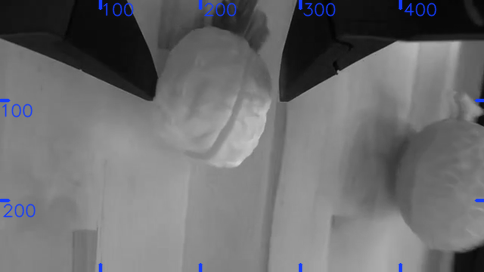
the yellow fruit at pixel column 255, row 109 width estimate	4.8 cm.
